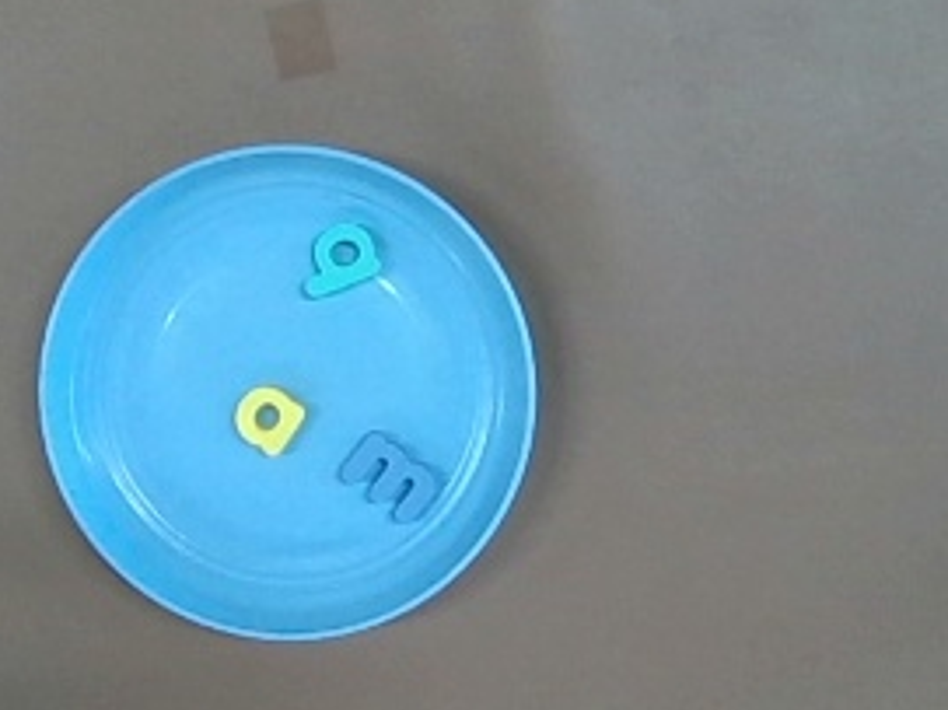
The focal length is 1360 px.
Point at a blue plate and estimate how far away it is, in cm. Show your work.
Position in the image: (285, 355)
Endpoints: (40, 393), (533, 393)
Apparent span = 533 - 40 = 493 px
Actual span ~ 19.6 cm
Distance = focal length * actual span / apparent span = 1360 * 19.6 / 493 = 54.1 cm
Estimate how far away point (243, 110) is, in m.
0.552
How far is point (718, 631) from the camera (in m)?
0.566
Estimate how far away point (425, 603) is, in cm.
56.8
